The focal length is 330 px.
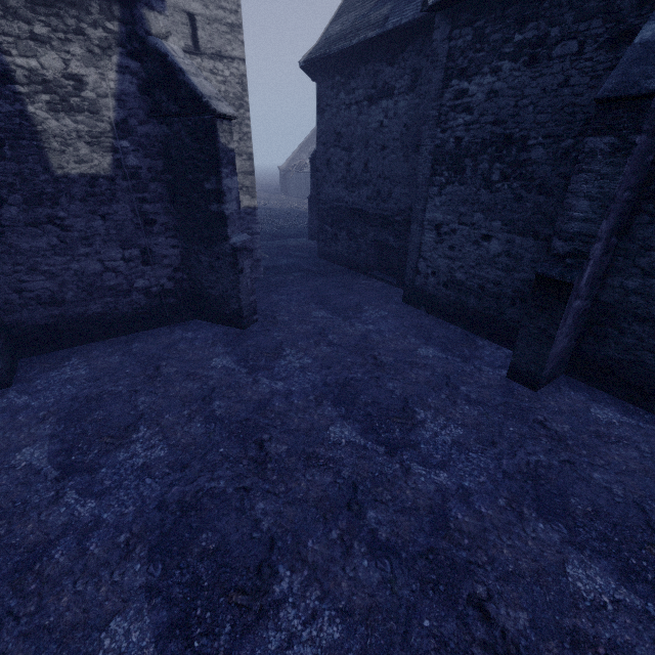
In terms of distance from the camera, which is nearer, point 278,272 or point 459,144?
point 459,144

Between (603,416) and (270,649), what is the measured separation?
6192 mm

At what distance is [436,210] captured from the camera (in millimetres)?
8477

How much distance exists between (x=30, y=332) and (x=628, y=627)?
34.8 feet

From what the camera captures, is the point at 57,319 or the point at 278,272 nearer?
the point at 57,319

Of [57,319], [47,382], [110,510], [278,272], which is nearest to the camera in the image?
[110,510]

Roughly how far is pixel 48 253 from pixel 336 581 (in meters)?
8.04

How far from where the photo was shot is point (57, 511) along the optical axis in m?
4.14

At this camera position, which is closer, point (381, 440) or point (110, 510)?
point (110, 510)

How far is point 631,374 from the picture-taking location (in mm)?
5914

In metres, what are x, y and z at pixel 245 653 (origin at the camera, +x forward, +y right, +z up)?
(2.96, -0.74, -2.94)

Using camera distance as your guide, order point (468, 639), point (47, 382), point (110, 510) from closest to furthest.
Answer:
point (468, 639), point (110, 510), point (47, 382)

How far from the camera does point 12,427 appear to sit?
5430 millimetres

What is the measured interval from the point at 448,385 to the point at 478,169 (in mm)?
4841

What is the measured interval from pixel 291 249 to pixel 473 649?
15.4 m

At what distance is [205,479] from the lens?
15.0 feet

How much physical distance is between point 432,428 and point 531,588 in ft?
7.65

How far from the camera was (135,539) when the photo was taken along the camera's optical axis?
383cm

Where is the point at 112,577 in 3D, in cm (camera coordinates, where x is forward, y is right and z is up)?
(349, -229, -266)

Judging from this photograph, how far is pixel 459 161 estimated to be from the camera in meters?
7.64

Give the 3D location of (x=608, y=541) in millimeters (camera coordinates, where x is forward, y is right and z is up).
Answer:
(3844, 3297, -2516)

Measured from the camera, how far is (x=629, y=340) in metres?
5.82

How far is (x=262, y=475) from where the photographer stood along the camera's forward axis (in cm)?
463
